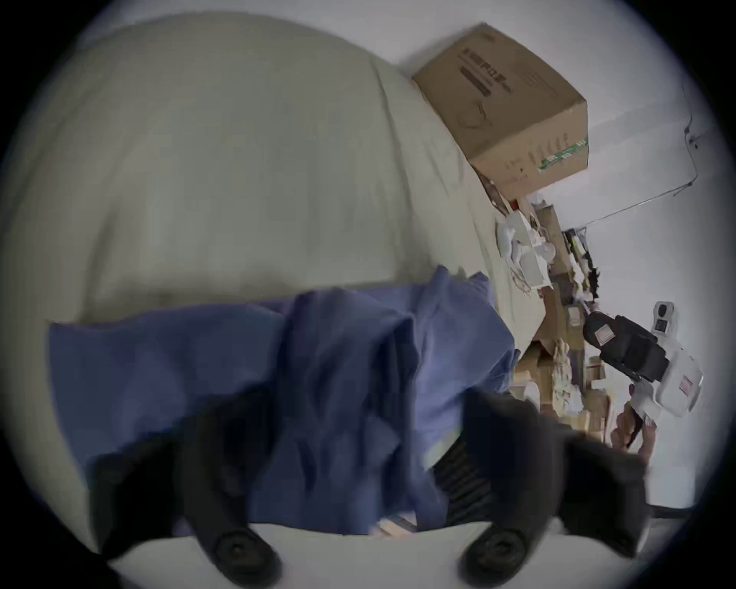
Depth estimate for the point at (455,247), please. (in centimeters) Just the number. 31.2
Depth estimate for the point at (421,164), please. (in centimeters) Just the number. 32.6
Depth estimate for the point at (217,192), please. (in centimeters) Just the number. 12.3
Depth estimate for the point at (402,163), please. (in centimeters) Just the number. 28.4
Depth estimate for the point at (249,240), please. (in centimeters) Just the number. 13.3
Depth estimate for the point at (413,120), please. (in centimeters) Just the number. 39.2
